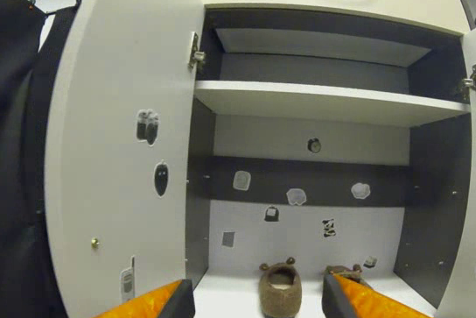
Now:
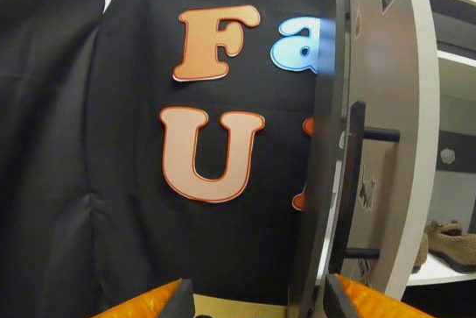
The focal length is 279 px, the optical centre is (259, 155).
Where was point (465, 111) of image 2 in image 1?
[383, 139]
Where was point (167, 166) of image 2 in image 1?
hidden
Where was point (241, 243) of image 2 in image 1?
hidden
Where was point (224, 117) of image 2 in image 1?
hidden
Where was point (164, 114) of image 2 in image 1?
hidden
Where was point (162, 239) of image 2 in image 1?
hidden
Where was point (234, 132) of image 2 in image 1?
hidden
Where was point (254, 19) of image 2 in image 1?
hidden
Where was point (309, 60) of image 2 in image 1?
hidden
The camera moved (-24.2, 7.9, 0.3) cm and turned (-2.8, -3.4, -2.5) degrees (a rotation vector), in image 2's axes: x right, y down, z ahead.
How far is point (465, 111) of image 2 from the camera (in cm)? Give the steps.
Same point in image 1: (383, 139)
Lens distortion: too large to triangulate
Depth ≈ 65.0 cm
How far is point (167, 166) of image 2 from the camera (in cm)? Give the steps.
Same point in image 1: hidden, so can't triangulate
Depth ≈ 89.2 cm
